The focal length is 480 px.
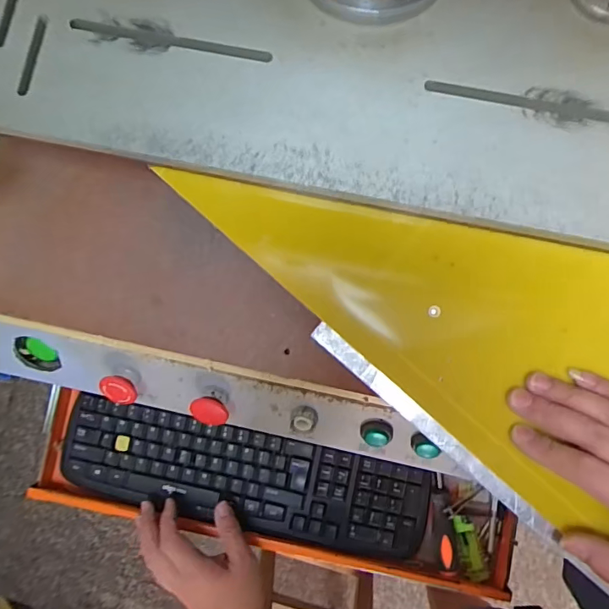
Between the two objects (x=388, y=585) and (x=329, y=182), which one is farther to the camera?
(x=388, y=585)

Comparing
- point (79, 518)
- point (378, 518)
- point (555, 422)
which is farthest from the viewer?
point (79, 518)

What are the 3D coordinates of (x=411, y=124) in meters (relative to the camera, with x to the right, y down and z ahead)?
(0.078, -0.131, 0.347)

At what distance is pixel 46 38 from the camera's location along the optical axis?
371 mm

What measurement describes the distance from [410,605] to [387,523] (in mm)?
860

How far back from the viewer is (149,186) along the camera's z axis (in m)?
0.481

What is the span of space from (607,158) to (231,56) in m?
0.286

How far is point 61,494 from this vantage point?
57.7 cm

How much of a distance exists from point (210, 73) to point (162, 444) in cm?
40.1

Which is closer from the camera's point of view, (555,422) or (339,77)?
(555,422)

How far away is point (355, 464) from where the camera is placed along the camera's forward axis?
550 millimetres

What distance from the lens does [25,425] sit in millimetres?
1117

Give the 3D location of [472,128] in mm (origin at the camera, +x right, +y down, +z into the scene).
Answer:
(121, -127, 343)

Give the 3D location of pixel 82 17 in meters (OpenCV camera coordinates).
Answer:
(-0.176, -0.228, 0.377)

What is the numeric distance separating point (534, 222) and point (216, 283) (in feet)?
0.905

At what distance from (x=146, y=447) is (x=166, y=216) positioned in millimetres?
271

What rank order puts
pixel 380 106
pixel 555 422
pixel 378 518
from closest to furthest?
1. pixel 555 422
2. pixel 380 106
3. pixel 378 518

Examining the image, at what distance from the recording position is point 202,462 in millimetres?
553

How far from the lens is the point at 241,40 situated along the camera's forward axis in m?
0.362

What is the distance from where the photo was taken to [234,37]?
14.28 inches

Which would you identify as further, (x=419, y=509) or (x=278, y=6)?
(x=419, y=509)

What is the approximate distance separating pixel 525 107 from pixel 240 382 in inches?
13.34

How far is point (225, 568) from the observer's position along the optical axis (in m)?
0.503
